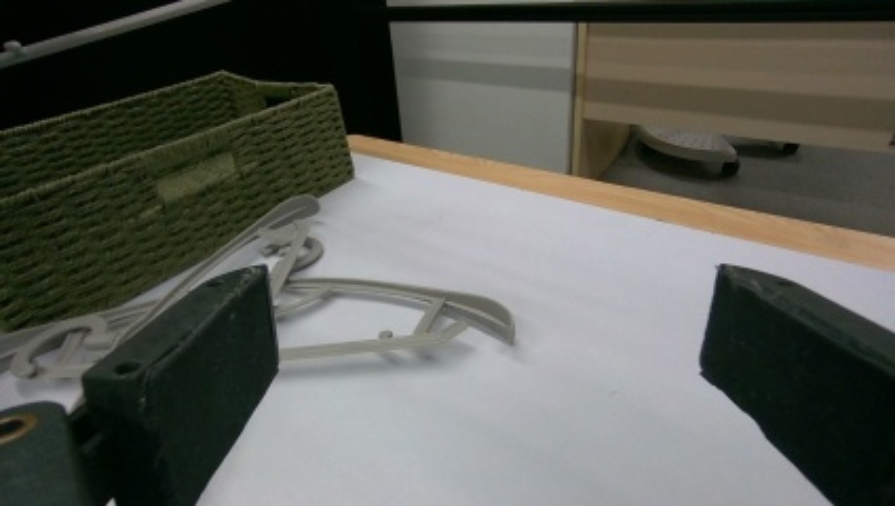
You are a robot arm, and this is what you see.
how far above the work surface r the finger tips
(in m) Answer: Approximately 0.177 m
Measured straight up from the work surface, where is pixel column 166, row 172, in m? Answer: Approximately 0.099 m
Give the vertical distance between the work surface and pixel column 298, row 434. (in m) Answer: Approximately 0.000 m
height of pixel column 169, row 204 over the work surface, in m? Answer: Approximately 0.070 m
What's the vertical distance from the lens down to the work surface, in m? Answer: Approximately 0.246 m
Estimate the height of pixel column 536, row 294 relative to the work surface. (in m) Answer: Approximately 0.000 m
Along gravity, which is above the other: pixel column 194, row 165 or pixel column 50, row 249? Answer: Pixel column 194, row 165
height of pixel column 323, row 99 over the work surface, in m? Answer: Approximately 0.111 m
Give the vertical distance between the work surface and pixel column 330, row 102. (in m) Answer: Approximately 0.105 m
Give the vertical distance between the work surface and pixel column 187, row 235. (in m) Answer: Approximately 0.034 m
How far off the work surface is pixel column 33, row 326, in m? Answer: Approximately 0.019 m
